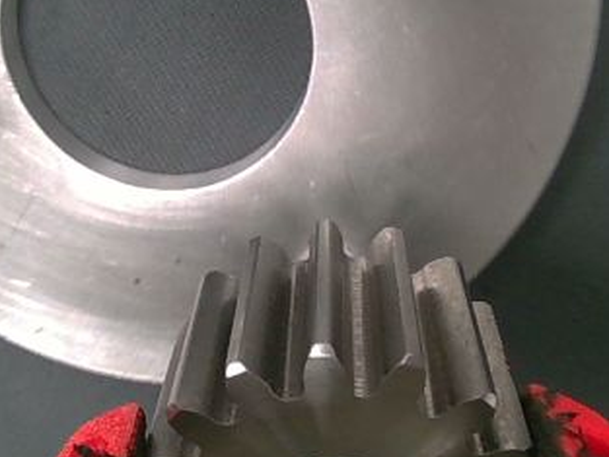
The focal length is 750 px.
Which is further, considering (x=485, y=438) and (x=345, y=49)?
(x=345, y=49)

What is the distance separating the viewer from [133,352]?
0.480 feet

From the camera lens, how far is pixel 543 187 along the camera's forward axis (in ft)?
0.425

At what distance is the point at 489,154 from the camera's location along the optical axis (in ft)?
0.414

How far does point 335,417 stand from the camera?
0.273ft

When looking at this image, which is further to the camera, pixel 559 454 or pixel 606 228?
pixel 606 228

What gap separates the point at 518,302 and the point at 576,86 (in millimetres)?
46

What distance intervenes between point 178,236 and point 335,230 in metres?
0.042

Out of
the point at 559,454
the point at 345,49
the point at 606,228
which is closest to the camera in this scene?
the point at 559,454

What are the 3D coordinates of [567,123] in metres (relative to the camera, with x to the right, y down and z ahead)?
(0.043, -0.017, 0.124)

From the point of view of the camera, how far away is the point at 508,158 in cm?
12.7

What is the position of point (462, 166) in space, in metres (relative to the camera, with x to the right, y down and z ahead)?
(0.027, -0.011, 0.127)

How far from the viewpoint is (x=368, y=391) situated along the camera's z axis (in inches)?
3.24

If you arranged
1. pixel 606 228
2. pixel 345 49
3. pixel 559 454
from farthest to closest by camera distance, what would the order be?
1. pixel 606 228
2. pixel 345 49
3. pixel 559 454

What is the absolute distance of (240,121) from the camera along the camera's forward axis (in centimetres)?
13.0

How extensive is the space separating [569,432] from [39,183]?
9.4 centimetres

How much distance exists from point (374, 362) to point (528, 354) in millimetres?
80

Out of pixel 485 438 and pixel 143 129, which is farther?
pixel 143 129

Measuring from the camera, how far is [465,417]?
0.083 meters

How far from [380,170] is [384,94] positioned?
13 mm

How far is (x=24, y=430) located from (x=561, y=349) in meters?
0.119

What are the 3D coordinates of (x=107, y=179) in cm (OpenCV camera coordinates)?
(-3.5, -0.9, 13.0)

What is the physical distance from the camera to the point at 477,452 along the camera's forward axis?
0.086 meters
